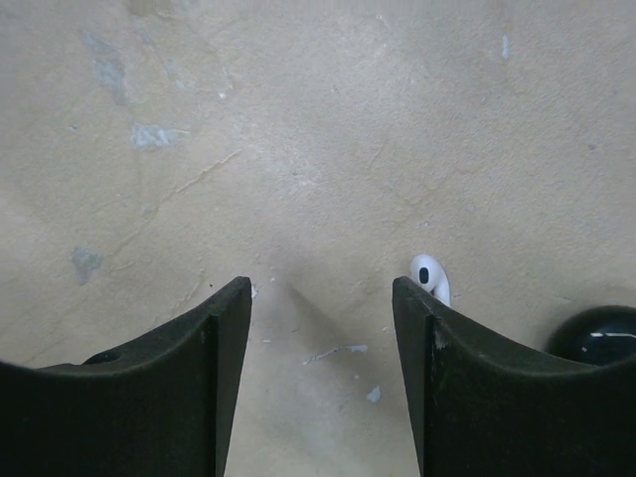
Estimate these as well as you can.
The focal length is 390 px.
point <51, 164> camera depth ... 0.190 m
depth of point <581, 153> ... 0.156 m
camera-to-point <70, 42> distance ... 0.186 m
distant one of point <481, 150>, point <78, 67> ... Point <78, 67>
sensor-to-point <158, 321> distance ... 0.185 m
